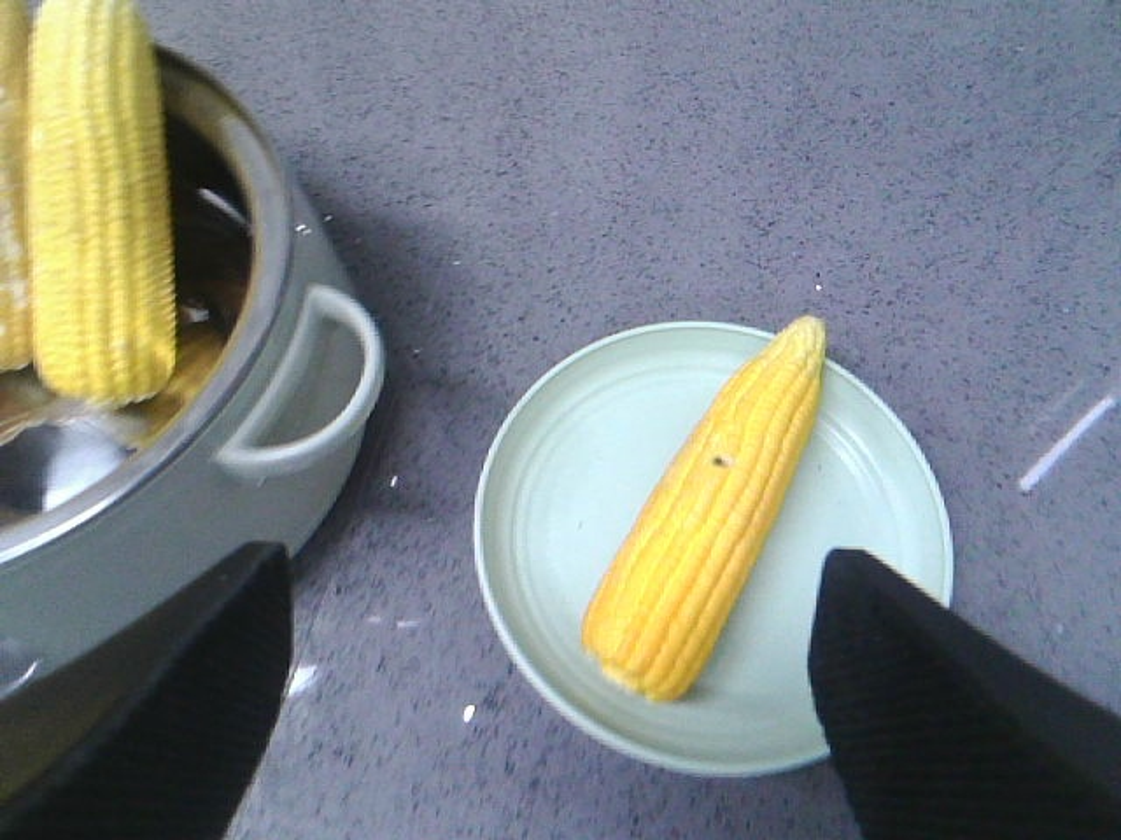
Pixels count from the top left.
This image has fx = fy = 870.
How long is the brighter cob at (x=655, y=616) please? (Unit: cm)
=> 17.5 cm
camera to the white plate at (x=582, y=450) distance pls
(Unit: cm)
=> 39.9 cm
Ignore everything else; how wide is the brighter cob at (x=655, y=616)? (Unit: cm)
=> 4.5 cm
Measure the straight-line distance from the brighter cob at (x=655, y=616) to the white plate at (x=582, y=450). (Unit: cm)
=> 9.8 cm
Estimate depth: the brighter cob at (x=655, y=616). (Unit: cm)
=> 32.3 cm
